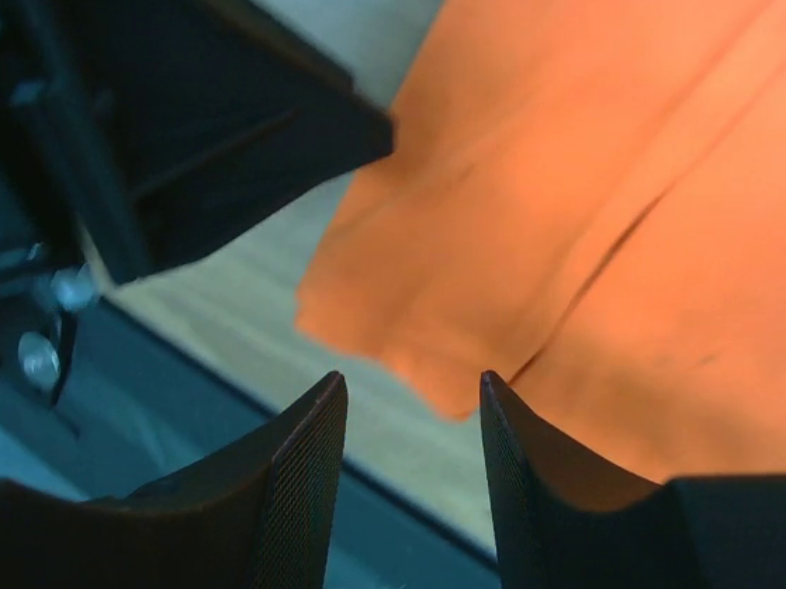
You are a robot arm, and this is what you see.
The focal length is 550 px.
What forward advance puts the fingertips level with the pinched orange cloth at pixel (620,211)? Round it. 6 cm
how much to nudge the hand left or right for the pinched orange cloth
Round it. right by 7 cm
